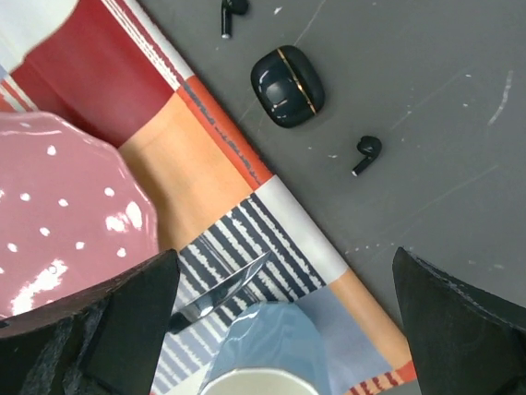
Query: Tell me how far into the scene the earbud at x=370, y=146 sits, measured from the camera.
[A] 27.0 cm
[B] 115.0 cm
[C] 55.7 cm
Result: A
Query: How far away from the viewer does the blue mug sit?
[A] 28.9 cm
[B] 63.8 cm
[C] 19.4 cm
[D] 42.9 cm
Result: C
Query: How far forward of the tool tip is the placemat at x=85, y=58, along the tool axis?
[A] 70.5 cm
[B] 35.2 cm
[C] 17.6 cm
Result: C
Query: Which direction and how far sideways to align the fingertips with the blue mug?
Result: 1.3 cm to the left
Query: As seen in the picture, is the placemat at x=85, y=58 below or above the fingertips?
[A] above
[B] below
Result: A
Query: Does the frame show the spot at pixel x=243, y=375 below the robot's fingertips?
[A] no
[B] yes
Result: B
